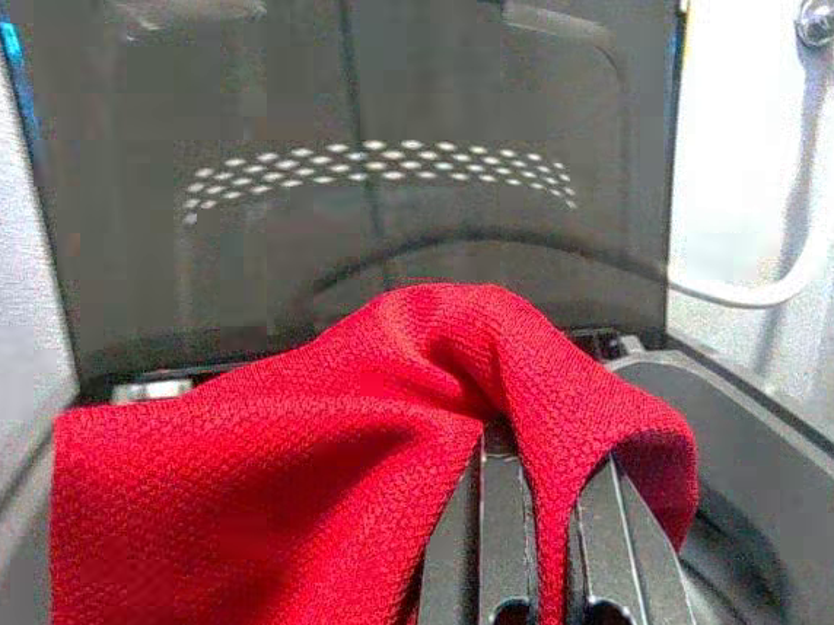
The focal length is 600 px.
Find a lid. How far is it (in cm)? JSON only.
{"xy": [257, 166], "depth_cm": 35.9}
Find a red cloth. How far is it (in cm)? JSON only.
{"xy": [244, 520], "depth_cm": 9.5}
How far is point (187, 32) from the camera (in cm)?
32.8
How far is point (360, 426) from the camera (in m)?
0.10
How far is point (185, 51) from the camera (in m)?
0.33
